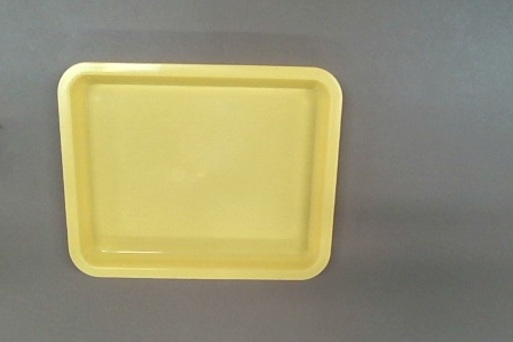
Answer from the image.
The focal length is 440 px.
the yellow tray width:
13.1 inches
